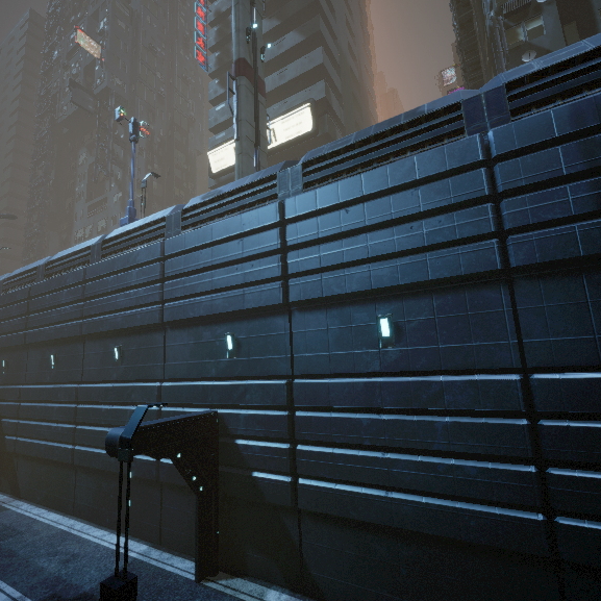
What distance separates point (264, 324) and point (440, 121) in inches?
313

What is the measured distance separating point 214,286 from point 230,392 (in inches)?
152

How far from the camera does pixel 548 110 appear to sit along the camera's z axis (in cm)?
797

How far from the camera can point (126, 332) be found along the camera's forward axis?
14.8 m

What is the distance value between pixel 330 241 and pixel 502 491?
7.56 metres

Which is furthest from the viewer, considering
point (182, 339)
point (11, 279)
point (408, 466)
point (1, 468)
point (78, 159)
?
point (78, 159)

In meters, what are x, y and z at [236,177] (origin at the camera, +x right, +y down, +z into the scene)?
(-3.15, -6.01, 16.34)

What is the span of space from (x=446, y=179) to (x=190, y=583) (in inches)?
542

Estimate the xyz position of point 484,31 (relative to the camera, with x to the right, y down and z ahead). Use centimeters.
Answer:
(1223, -1788, 2291)

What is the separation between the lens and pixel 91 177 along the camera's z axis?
4740 centimetres

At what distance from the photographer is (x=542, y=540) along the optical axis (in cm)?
686

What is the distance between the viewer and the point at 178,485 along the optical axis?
466 inches

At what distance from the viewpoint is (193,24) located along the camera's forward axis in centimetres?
5833

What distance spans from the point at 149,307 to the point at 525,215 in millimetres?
13282

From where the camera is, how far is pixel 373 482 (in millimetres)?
8579

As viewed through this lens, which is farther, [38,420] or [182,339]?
[38,420]

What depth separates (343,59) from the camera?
3124cm

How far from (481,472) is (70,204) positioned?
193 ft

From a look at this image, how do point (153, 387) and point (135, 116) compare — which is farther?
point (135, 116)

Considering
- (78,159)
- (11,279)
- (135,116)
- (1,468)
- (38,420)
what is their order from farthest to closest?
(78,159)
(135,116)
(11,279)
(1,468)
(38,420)

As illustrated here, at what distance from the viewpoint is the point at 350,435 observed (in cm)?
904

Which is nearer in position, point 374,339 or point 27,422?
point 374,339

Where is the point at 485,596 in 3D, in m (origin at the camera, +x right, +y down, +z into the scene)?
(4.03, 6.46, 7.32)
